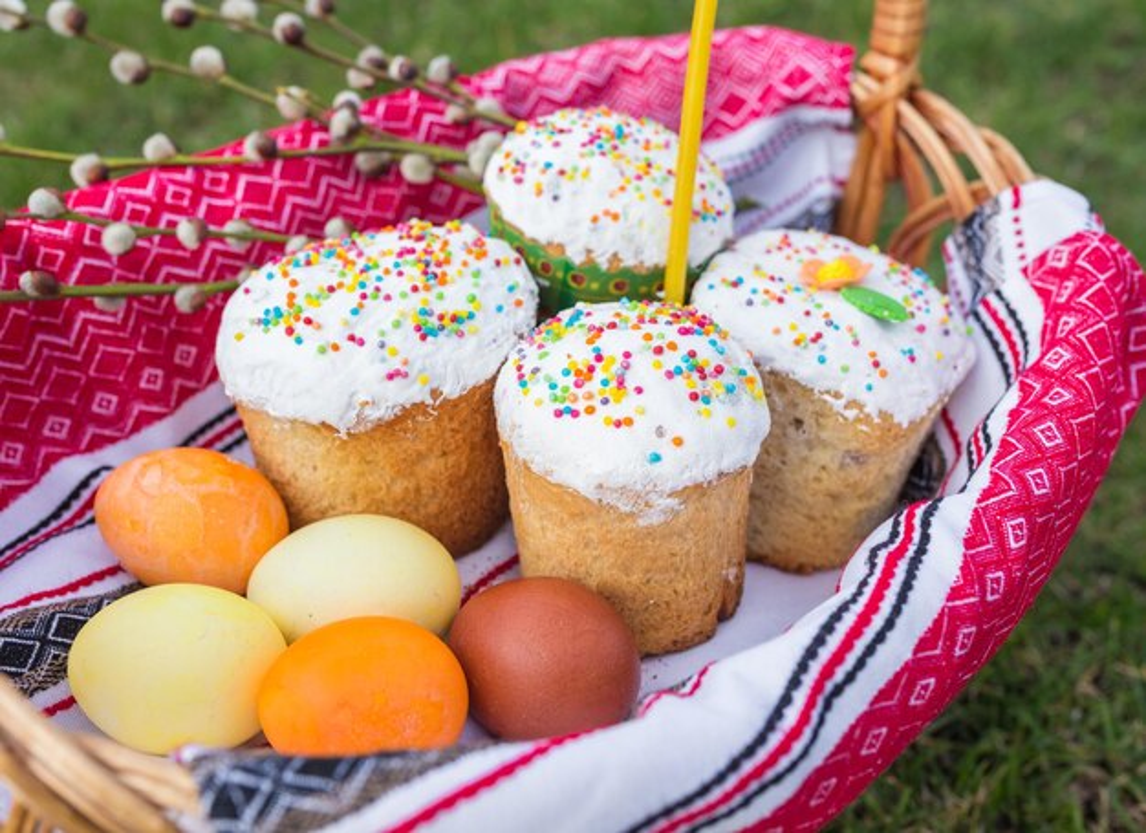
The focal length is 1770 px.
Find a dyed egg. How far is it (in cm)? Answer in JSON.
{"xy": [174, 667], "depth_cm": 44.9}
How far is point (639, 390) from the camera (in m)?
0.468
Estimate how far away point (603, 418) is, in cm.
46.4
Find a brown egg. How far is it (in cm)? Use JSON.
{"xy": [546, 659], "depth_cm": 45.8}
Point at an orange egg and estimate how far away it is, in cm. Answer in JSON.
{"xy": [363, 691], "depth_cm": 43.6}
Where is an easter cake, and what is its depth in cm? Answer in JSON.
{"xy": [636, 462], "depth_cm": 46.0}
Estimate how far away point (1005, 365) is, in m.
0.530
